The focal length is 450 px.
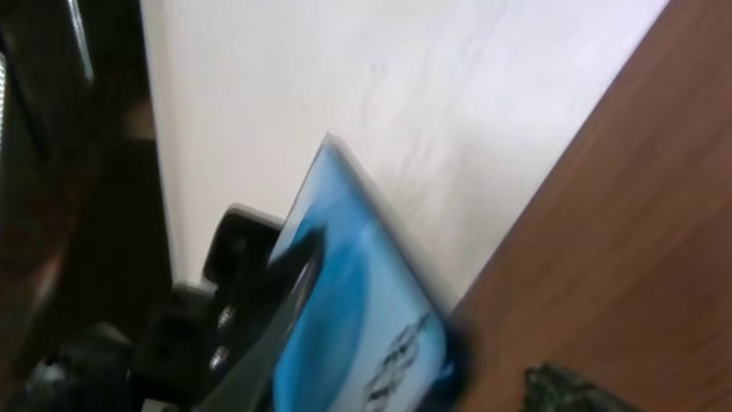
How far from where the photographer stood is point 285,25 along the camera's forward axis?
1.095 feet

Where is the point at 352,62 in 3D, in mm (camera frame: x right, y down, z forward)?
(-11, -114, 361)

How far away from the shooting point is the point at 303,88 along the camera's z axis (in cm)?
37.4

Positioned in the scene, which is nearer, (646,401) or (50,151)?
(646,401)

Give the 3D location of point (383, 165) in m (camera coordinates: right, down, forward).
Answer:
(0.016, -0.039, 0.444)

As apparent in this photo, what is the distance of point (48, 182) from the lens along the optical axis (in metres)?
1.48

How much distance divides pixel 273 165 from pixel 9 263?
1.51 meters

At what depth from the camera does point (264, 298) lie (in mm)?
159

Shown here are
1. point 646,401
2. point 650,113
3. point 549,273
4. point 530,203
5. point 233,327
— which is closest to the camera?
point 233,327

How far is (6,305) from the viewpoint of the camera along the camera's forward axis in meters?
1.42

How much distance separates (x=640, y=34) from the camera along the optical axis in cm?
37.1

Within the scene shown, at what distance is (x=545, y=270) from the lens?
460mm

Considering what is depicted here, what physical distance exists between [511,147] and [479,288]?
21.3 centimetres

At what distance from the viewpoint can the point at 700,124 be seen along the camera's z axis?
31.7 cm

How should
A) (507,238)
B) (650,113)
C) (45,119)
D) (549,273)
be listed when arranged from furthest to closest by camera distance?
(45,119)
(507,238)
(549,273)
(650,113)

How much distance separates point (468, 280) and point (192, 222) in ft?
1.15

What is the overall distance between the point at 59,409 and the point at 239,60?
0.32 m

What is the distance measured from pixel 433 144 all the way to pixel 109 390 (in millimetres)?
377

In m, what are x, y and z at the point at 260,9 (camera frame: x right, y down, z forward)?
(-0.076, -0.142, 0.322)

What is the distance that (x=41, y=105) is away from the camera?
142.7 cm

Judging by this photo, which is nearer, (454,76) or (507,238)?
(454,76)

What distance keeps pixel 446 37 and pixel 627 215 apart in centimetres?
19.9

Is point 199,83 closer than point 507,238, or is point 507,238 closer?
point 199,83
